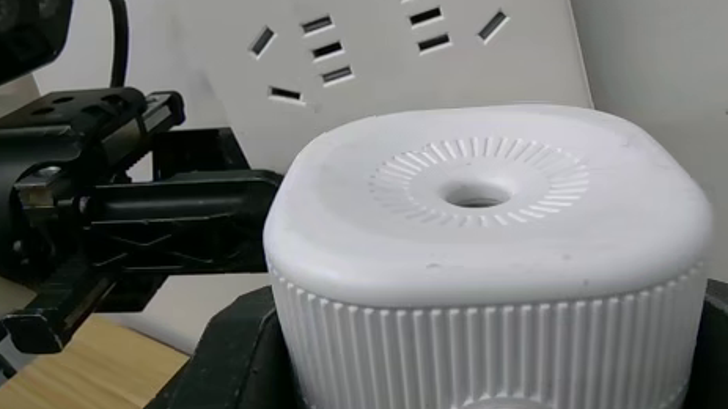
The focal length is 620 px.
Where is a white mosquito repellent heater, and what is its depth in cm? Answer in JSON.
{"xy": [486, 268], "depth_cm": 6.5}
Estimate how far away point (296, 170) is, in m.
0.092
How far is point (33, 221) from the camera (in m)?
0.147
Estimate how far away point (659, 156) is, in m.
0.087
